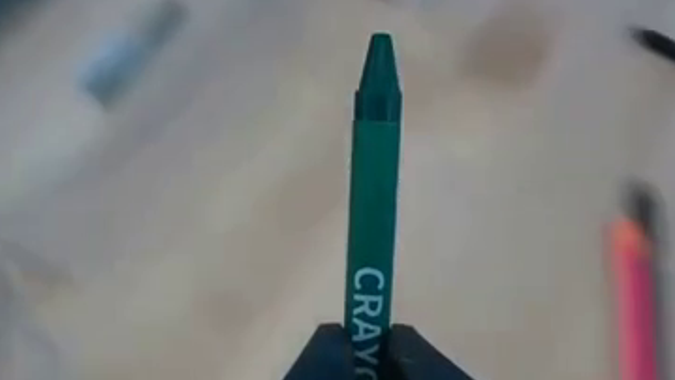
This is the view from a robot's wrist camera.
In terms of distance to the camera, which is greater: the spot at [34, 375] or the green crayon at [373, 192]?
The spot at [34, 375]

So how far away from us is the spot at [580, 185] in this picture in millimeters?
372 mm

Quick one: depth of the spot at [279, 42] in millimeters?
396 mm

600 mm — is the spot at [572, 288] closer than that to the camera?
Yes

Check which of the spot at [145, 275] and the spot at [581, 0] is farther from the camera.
The spot at [581, 0]

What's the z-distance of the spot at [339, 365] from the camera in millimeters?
85 mm

